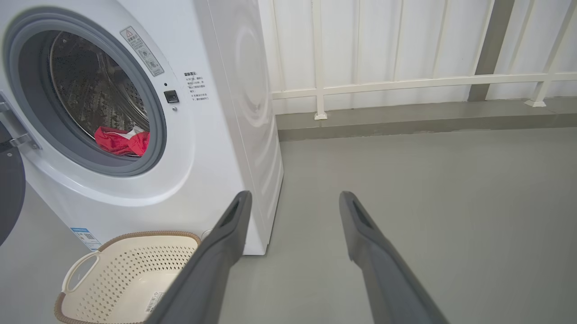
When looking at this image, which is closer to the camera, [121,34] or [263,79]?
[121,34]

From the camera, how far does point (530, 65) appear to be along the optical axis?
93.4 cm

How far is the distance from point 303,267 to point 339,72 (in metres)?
0.908

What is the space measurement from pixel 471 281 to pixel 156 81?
746mm

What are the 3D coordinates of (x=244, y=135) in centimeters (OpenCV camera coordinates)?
(-8.8, -5.2, 45.8)

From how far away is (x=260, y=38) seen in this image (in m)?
0.614

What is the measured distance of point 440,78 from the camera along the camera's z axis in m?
1.049

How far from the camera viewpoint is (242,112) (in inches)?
18.07

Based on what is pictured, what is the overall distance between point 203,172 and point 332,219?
410 millimetres

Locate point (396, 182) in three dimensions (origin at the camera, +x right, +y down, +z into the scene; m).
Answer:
(0.385, 0.076, 0.769)

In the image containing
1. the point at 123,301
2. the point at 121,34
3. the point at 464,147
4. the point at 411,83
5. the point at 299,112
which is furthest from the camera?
the point at 299,112

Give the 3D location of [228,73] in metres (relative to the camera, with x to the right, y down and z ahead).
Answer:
(-0.104, -0.157, 0.394)

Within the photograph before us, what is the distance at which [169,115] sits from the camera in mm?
409

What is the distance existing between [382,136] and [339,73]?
14.78 inches

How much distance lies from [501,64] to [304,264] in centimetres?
126.2

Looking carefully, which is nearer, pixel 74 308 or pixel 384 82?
pixel 74 308

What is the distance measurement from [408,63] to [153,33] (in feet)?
3.579

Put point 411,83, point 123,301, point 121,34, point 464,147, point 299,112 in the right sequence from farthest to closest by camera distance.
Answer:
point 299,112 → point 411,83 → point 464,147 → point 123,301 → point 121,34

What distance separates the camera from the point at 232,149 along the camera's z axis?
0.411 metres

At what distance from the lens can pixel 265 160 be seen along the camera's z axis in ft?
2.018

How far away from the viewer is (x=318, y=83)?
107.0cm

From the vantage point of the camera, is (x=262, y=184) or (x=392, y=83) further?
(x=392, y=83)

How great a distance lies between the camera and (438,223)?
0.598m
